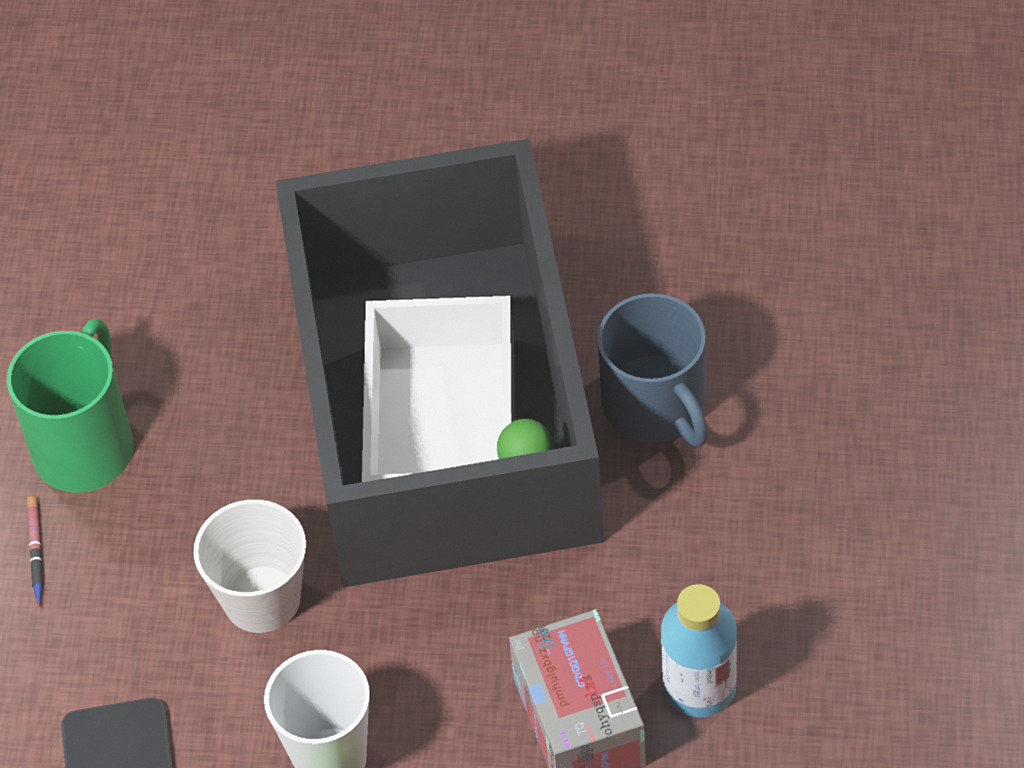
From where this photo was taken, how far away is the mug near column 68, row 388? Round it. 251cm.
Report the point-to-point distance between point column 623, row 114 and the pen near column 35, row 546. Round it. 61cm.
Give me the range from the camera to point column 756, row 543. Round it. 244cm.
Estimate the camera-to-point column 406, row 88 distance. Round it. 270cm.
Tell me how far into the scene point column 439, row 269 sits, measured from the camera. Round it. 259cm.
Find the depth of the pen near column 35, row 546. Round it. 246cm.
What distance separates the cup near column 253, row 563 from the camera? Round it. 244cm.
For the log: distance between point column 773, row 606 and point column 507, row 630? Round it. 20cm.
